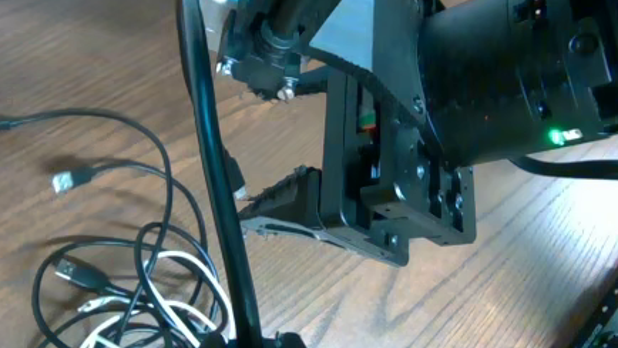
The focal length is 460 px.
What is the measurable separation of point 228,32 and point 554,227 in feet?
1.732

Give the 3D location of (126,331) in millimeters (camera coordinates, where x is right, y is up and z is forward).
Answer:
(-145, -124, 346)

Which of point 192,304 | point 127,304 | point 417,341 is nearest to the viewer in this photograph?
point 127,304

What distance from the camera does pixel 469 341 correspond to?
470 millimetres

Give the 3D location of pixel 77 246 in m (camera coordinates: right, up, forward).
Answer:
(-0.186, -0.058, 0.351)

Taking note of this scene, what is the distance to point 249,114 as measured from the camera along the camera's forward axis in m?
0.443

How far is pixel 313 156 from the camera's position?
0.458 meters

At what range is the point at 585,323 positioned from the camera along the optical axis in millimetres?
530

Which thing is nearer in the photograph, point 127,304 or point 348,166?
point 348,166

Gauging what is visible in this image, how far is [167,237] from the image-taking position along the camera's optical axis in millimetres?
382

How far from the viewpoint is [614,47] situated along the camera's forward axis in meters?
0.134

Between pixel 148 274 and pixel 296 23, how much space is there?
11.89 inches

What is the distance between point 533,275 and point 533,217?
0.214 feet

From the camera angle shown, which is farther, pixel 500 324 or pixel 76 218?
pixel 500 324

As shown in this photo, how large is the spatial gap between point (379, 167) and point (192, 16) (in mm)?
78

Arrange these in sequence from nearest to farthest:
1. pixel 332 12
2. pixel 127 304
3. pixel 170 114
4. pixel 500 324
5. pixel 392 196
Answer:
pixel 332 12
pixel 392 196
pixel 127 304
pixel 170 114
pixel 500 324

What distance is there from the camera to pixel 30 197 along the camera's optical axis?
348 millimetres

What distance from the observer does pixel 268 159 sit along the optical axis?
17.25 inches

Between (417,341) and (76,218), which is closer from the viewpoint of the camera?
(76,218)

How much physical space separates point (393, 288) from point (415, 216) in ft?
1.025

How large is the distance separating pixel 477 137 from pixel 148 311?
29.4 cm

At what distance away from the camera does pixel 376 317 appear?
0.438 meters

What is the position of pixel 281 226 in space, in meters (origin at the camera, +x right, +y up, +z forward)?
(-0.012, -0.022, 0.196)
